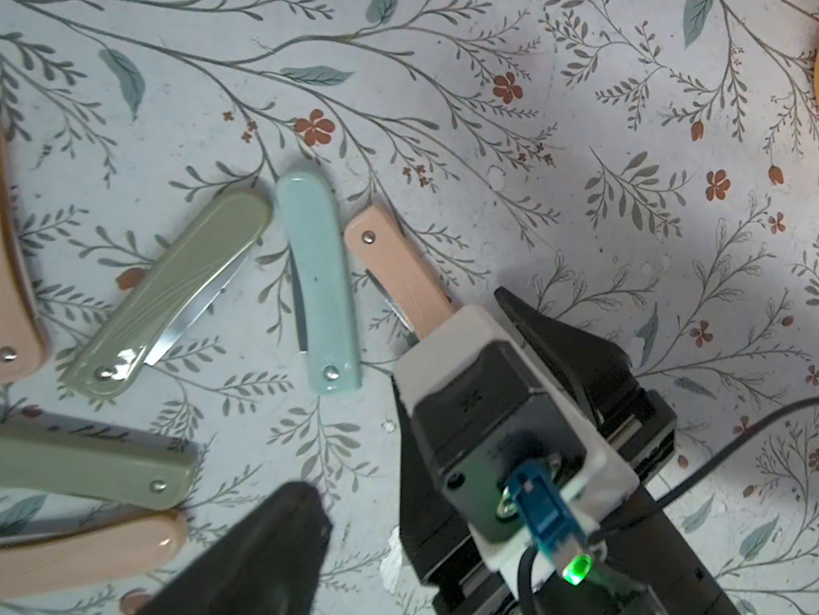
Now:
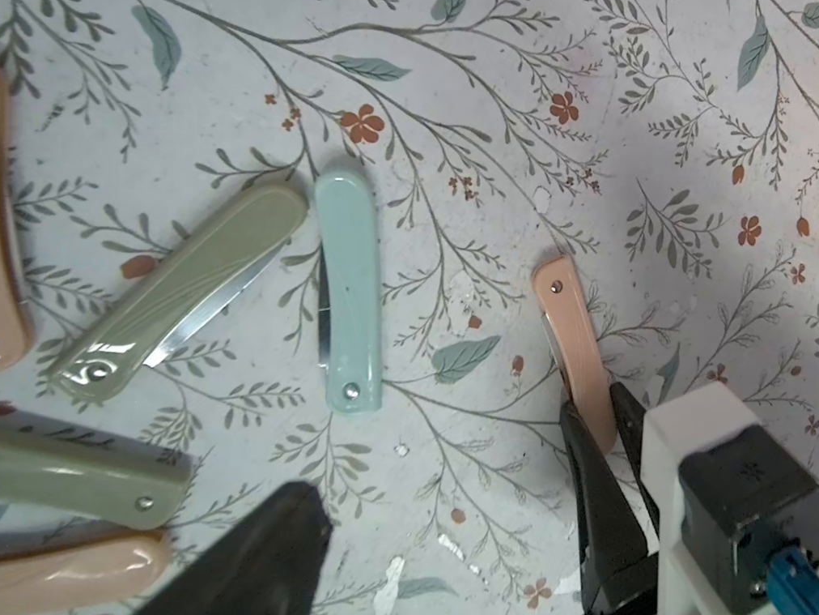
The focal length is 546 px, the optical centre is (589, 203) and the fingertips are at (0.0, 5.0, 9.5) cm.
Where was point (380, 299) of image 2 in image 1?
[350, 287]
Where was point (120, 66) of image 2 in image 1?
[94, 104]
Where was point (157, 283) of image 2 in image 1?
[143, 291]
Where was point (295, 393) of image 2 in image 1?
[283, 380]
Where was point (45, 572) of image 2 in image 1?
[82, 550]
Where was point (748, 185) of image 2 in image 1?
[710, 140]
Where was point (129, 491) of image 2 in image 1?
[144, 477]
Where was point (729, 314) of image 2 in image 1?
[706, 270]
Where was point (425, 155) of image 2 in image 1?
[377, 150]
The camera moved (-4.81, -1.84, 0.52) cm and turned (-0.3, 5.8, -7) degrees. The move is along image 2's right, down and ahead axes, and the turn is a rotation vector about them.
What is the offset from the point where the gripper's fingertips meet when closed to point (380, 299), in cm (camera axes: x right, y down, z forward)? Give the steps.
Match in image 1: (350, 287)
Lens distortion: small
Without the rotation = (350, 287) rotated by (0.3, -5.8, 7) degrees = (272, 254)
Shift in x = 272 - 380 = -108 px
Pixels from centre = 272 - 589 = -317 px
Depth = (focal length * move right - pixels from centre * move ahead) / shift = (546 * (-4.81) - (-317) * 0.52) / (-108) = (-2626.26 - (-164.84)) / (-108) = -2461.42 / (-108) = 22.8 cm
Right of the camera ~ -8.7 cm
Down from the camera ~ 3.8 cm
From the fingertips = (right, down, depth) - fingertips = (-8.7, 3.8, 22.8) - (0.0, 5.0, 9.5) = (-8.7, -1.2, 13.3) cm
Would the fingertips close on that exact spot? no
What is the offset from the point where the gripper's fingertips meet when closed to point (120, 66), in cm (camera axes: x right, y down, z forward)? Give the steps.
Match in image 1: (94, 104)
Lens distortion: small
Without the rotation = (94, 104) rotated by (0.3, -5.8, 7) degrees = (1, 21)
Shift in x = 1 - 120 = -119 px
Pixels from centre = 1 - 589 = -588 px
Depth = (focal length * move right - pixels from centre * move ahead) / shift = (546 * (-4.81) - (-588) * 0.52) / (-119) = (-2626.26 - (-305.76)) / (-119) = -2320.5 / (-119) = 19.5 cm
Right of the camera ~ -16.8 cm
Down from the camera ~ -4.6 cm
From the fingertips = (right, down, depth) - fingertips = (-16.8, -4.6, 19.5) - (0.0, 5.0, 9.5) = (-16.8, -9.6, 10.0) cm
Would the fingertips close on that exact spot? no
